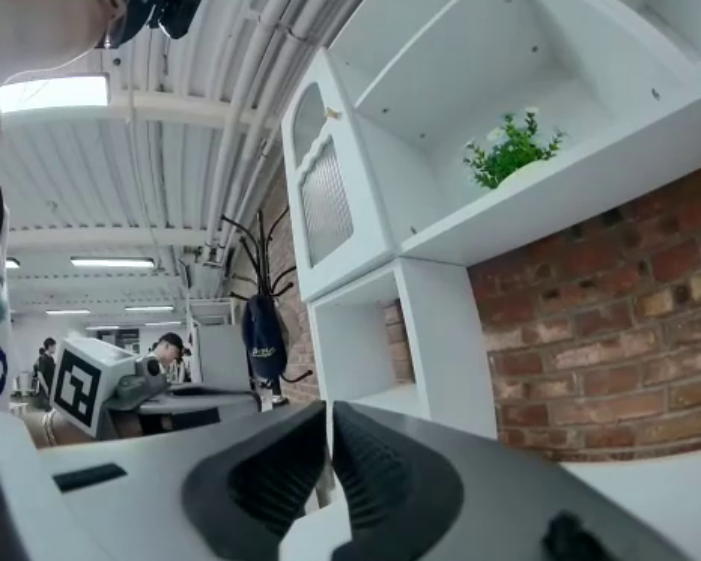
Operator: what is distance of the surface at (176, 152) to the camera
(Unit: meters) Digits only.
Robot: 1.6
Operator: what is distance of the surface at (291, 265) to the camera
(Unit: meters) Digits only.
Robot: 1.4
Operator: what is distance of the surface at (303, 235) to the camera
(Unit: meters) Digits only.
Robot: 0.5
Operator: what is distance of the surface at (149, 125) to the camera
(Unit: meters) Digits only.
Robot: 1.2
